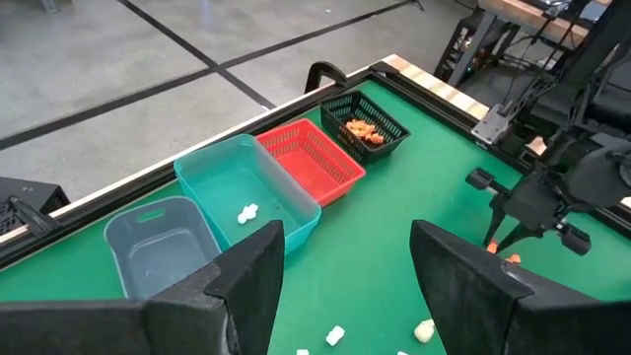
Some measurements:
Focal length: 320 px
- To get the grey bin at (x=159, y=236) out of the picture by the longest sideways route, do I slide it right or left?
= right
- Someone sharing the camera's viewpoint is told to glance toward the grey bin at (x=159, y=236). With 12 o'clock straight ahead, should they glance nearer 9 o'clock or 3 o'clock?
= 9 o'clock
